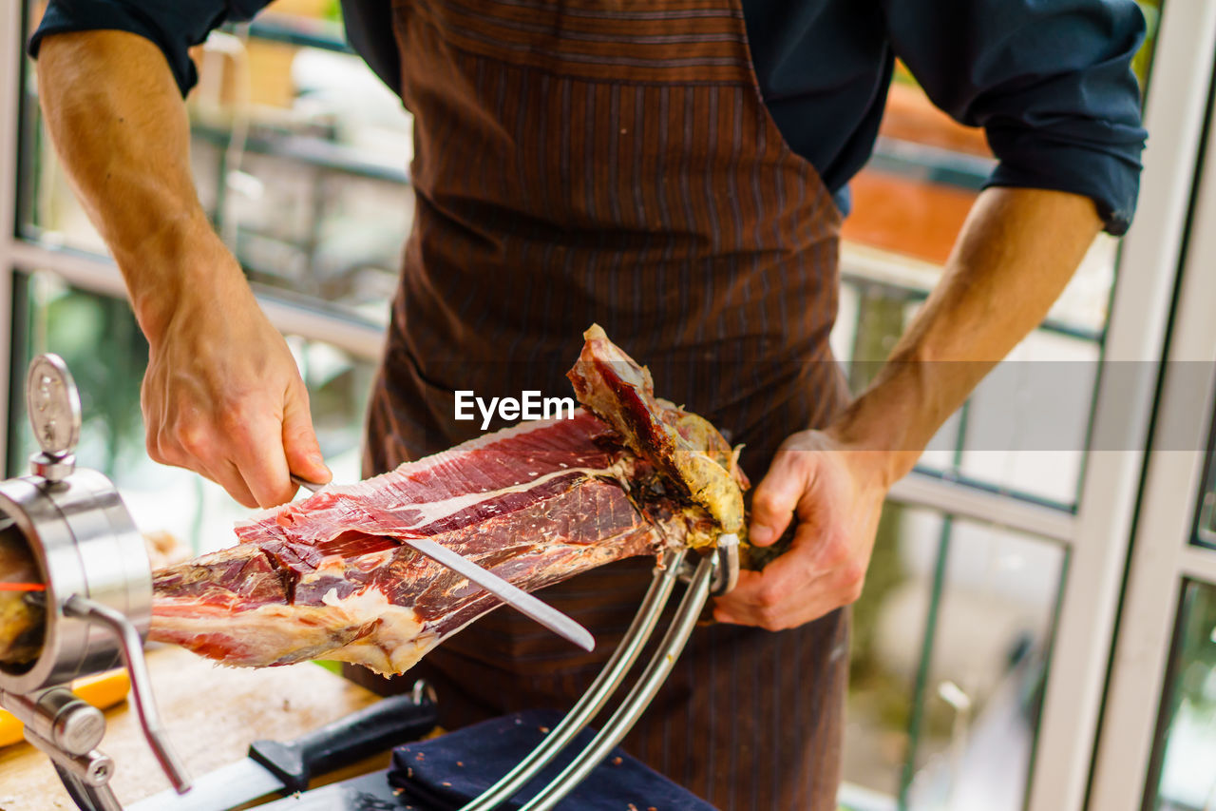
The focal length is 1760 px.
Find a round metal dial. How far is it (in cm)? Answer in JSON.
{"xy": [52, 404], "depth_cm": 104.7}
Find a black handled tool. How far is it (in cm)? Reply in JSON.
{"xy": [304, 757], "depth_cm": 130.2}
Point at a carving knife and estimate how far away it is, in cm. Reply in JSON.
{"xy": [491, 584], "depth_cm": 113.4}
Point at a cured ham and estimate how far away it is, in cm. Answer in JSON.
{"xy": [467, 511], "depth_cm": 126.2}
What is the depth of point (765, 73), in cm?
143.0
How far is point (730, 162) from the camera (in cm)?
145.7
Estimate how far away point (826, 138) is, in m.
1.50
